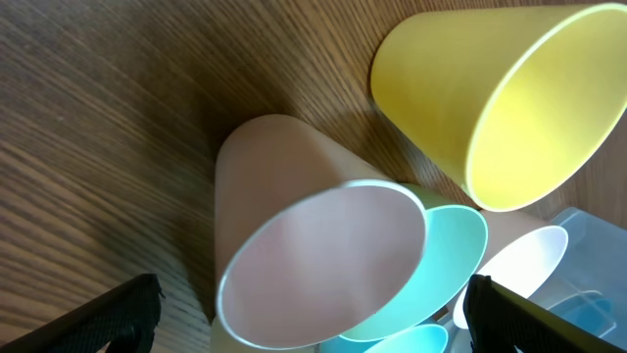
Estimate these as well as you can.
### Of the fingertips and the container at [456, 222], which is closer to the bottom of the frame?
the fingertips

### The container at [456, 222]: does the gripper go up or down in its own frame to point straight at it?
down

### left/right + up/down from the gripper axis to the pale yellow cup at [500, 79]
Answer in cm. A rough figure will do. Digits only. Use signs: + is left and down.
-5, -6

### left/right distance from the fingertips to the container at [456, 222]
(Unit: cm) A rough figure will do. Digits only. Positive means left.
-10

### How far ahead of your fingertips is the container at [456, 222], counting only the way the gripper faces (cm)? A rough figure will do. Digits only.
11

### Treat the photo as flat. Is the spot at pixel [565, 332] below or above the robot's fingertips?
below

